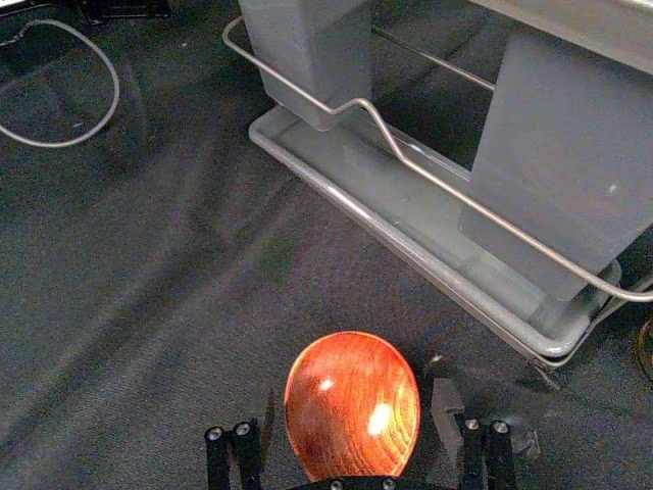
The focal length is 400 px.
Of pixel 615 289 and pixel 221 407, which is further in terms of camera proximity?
pixel 221 407

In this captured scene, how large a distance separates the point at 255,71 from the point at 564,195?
10.84 inches

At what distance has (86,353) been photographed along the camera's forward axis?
0.764 ft

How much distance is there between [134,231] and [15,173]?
0.124 meters

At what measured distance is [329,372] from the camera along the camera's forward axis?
0.602 feet

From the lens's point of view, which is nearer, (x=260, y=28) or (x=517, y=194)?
(x=517, y=194)

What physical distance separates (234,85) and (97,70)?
12.8cm

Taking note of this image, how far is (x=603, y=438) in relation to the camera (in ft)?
0.601

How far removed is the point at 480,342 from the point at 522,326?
0.025 metres

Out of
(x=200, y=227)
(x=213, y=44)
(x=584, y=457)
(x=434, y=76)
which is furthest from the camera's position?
(x=213, y=44)

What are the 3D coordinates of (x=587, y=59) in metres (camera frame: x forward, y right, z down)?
(0.101, 0.066, -0.047)

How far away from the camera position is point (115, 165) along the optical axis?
29.4 cm

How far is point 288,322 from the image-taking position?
226 millimetres

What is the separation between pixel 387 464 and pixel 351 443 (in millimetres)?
17

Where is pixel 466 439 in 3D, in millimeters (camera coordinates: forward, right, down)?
(129, 46, 63)

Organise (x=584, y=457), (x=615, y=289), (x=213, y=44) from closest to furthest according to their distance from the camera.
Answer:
(x=615, y=289) < (x=584, y=457) < (x=213, y=44)

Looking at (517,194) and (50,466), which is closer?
(517,194)

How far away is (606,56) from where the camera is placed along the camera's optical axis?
9.7cm

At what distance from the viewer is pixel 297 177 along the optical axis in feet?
0.899

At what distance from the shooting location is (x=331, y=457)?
0.171m

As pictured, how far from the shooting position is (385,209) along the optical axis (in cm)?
24.6

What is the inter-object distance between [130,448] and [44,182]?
0.206 meters

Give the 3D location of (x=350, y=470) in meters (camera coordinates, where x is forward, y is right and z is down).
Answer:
(0.168, 0.010, 0.094)
